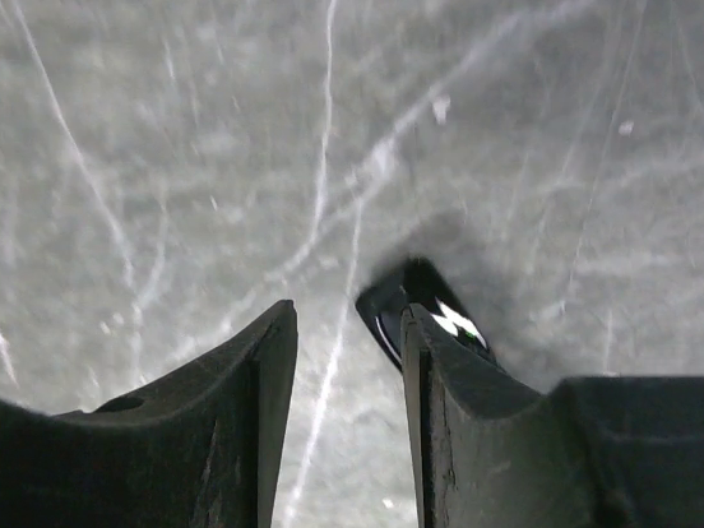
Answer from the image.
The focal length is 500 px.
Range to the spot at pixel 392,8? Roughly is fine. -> 0.21 metres
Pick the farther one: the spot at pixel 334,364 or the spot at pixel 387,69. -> the spot at pixel 334,364
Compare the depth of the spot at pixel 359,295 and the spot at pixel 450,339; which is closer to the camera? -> the spot at pixel 450,339
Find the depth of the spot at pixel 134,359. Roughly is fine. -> 0.28 metres
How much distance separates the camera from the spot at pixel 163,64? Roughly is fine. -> 0.23 metres
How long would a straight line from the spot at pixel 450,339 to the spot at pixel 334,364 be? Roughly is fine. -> 0.15 metres
